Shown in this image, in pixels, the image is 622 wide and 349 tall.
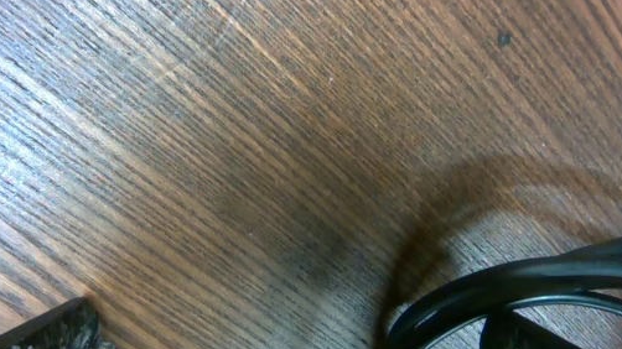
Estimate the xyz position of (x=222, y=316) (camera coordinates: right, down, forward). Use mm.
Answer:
(-22, 36, 100)

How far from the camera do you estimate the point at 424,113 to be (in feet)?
0.301

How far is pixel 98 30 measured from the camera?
3.11 inches

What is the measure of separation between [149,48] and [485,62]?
0.072 m

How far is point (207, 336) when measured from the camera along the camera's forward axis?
0.331ft

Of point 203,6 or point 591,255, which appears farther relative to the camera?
point 591,255

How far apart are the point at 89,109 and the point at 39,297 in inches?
1.90

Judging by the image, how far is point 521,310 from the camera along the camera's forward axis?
0.110 metres

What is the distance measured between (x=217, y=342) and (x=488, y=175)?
8.0 cm

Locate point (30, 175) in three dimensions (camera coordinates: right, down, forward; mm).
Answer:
(-61, 0, 85)

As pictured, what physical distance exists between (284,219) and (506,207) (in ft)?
0.180

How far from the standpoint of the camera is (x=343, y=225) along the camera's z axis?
0.097 meters

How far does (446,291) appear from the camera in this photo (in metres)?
0.101

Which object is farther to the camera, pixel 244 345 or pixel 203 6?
pixel 244 345

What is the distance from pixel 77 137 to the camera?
0.275 ft

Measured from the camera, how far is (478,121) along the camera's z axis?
0.094 meters

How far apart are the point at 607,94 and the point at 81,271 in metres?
0.130

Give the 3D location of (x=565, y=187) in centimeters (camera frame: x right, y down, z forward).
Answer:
(6.3, 0.3, 10.2)

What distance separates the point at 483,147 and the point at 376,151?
0.026m

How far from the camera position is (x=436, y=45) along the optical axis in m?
0.088
